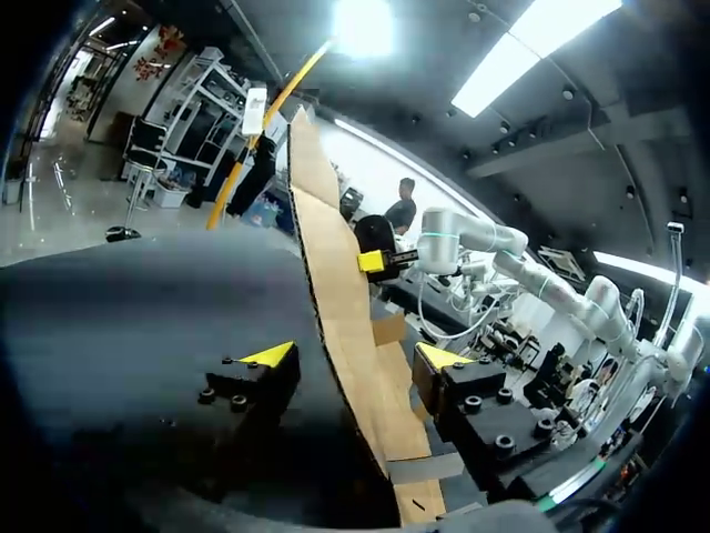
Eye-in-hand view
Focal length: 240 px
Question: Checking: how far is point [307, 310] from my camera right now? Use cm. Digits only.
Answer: 46.8

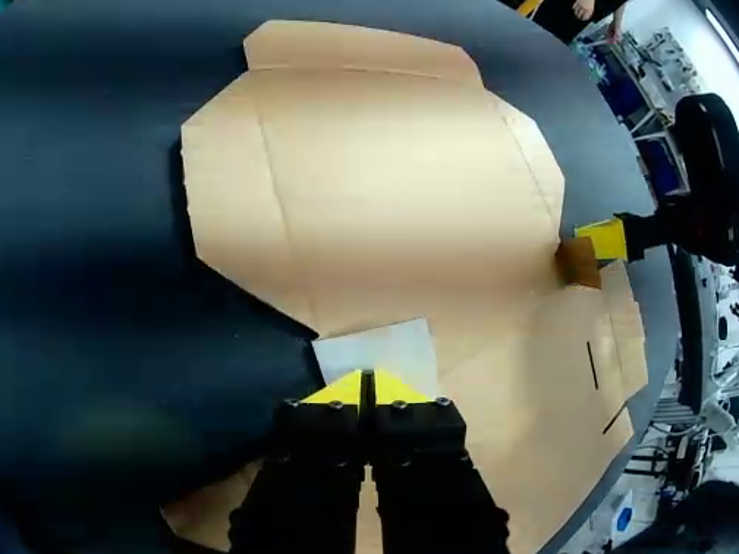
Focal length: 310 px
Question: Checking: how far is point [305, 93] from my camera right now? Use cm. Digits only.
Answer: 13.7

